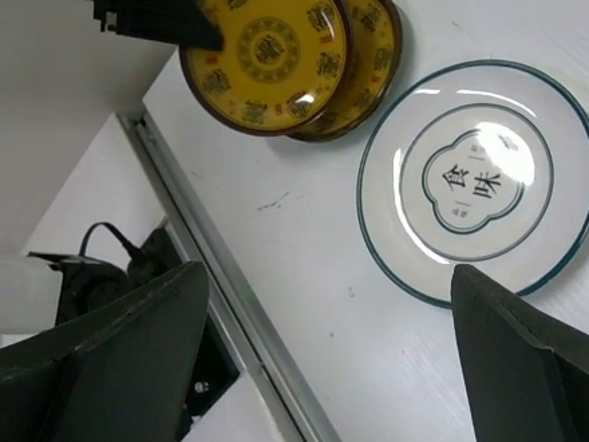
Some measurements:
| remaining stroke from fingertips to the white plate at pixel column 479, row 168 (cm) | 19 |
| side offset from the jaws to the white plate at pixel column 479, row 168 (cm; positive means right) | 10 |
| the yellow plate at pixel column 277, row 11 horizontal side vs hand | left |
